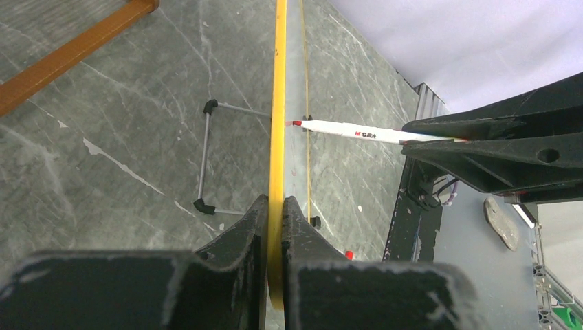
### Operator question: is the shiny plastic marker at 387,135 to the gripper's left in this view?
No

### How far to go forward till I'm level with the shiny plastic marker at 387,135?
6.6 centimeters

